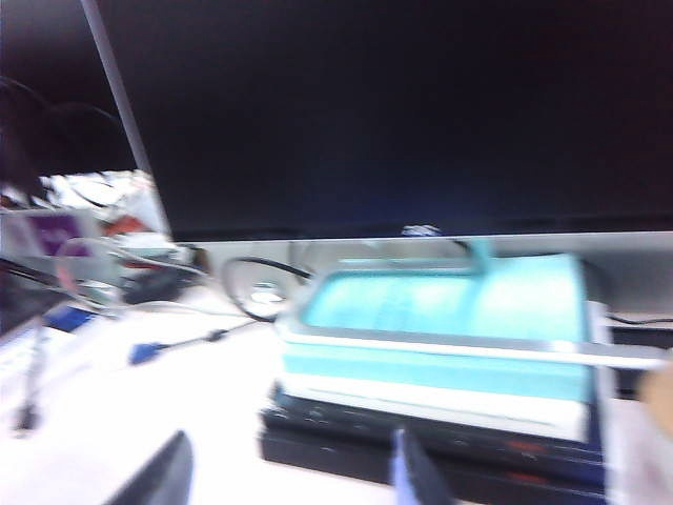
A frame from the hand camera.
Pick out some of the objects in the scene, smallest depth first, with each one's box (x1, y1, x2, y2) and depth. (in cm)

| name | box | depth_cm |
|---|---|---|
| black box | [262, 387, 605, 489] | 34.3 |
| black monitor | [83, 0, 673, 241] | 39.2 |
| black box | [261, 427, 607, 505] | 40.3 |
| clear teal plastic container | [278, 255, 592, 402] | 45.0 |
| black cable | [128, 320, 259, 365] | 62.0 |
| black cable | [222, 257, 312, 323] | 71.6 |
| black cable | [0, 257, 59, 287] | 84.8 |

